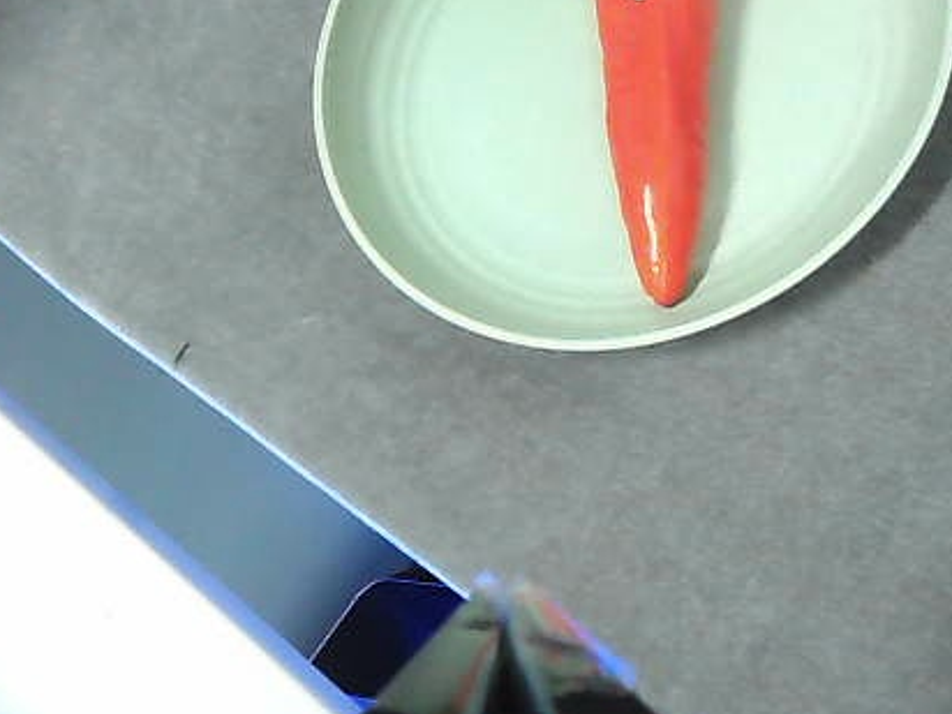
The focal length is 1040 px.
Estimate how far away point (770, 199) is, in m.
0.316
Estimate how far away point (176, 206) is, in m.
0.389
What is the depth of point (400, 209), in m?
0.346
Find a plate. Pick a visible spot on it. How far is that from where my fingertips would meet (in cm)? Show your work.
Where the fingertips would meet: at (505, 613), depth ≈ 13.4 cm
Plate: at (458, 93), depth ≈ 36.2 cm
Forward = object depth − fingertip depth = 36.2 − 13.4 = 22.8 cm
Right of the fingertips ≈ -1.6 cm
Down from the fingertips ≈ -13.7 cm
Distance = √(forward² + right² + down²) = √(22.8² + (-1.6)² + (-13.7)²) = 26.6 cm
